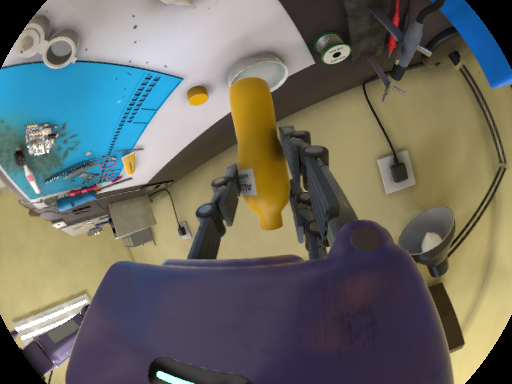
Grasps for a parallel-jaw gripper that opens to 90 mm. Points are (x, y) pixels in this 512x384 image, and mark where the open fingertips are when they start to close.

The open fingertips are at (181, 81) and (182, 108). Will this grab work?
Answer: No

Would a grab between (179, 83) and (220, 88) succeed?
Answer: No

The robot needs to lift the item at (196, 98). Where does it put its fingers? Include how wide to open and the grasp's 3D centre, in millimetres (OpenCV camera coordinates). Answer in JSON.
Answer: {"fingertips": [[179, 99], [214, 87]], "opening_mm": 49, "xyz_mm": [-78, -130, 191]}

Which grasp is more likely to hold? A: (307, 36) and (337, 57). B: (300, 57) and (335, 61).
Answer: A

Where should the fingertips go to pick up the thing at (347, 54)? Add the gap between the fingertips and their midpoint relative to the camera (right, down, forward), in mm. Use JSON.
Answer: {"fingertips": [[309, 54], [349, 39]], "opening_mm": 64, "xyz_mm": [96, -190, 151]}

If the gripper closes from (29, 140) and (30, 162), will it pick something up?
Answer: No

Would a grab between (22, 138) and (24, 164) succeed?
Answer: Yes

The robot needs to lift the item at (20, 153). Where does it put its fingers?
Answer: [[9, 154], [32, 152]]

